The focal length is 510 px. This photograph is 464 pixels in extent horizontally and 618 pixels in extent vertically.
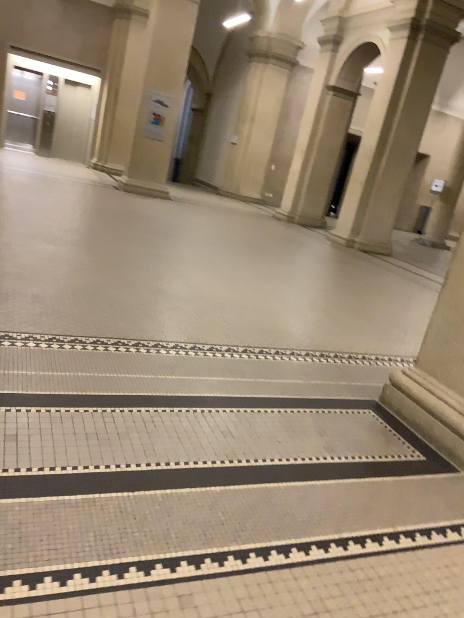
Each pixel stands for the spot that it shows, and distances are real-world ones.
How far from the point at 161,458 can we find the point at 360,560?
32.6 inches

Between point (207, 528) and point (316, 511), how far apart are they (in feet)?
1.53

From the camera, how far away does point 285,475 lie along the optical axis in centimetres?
218

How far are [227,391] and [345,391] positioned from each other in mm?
837

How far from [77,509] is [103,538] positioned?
16cm

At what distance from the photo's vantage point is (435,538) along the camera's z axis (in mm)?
1971

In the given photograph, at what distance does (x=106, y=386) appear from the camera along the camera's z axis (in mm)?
2576

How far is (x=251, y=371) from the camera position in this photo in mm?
3178

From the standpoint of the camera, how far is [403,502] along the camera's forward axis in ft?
7.15

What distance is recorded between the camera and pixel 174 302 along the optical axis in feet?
13.6

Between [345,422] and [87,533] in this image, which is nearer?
[87,533]

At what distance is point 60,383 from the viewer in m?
2.49

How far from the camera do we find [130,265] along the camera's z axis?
191 inches

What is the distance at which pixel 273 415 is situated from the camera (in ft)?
8.88

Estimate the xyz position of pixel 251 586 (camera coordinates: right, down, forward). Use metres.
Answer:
(0.06, 0.87, 1.57)

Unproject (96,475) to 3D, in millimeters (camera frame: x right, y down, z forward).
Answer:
(-492, 635, 1884)

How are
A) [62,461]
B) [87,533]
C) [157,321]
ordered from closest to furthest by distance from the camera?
[87,533] < [62,461] < [157,321]

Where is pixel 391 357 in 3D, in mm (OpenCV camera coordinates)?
(1243, 427, 3992)

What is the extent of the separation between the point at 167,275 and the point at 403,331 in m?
2.28

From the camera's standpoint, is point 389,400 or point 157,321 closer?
point 389,400

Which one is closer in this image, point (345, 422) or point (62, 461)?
point (62, 461)

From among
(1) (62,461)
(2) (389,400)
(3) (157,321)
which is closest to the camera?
(1) (62,461)

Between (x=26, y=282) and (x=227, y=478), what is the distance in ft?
8.10
